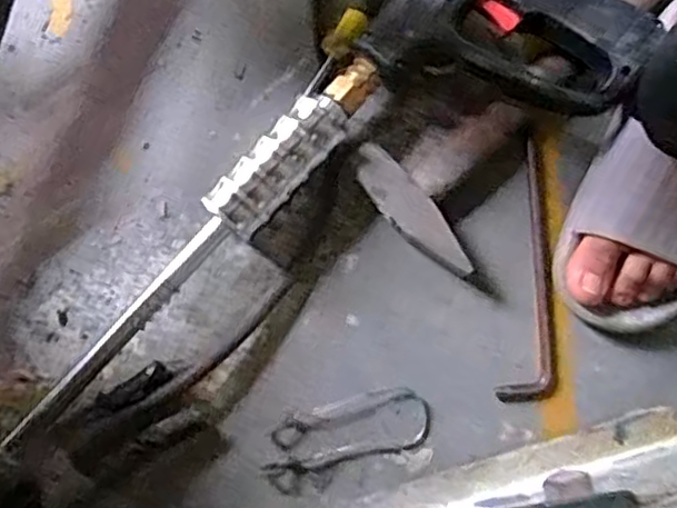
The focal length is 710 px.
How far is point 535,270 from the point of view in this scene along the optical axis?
49.7 cm

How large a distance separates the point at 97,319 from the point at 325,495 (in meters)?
0.194

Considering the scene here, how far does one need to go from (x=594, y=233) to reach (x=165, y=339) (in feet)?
0.972

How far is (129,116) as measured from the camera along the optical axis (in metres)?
0.514

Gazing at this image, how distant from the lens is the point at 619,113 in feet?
1.610

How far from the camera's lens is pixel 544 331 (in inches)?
19.27

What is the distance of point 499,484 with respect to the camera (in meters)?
0.470

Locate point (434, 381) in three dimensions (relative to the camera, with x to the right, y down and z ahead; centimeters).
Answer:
(6.5, 8.7, 49.1)

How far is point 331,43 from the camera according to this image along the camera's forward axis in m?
0.498

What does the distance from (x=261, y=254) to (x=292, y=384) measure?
0.092 meters

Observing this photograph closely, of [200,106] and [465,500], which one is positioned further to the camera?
[200,106]

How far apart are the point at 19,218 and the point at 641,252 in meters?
0.425

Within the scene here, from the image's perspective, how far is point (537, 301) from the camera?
0.491 m

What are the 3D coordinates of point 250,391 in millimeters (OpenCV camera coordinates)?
(-59, 93, 488)

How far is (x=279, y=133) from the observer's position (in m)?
0.500

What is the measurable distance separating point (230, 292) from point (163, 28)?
20.4 cm

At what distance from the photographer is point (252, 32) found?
0.514m

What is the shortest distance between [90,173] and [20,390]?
0.155m

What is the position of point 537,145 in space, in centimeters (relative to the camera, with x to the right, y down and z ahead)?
(14.5, -7.9, 51.2)
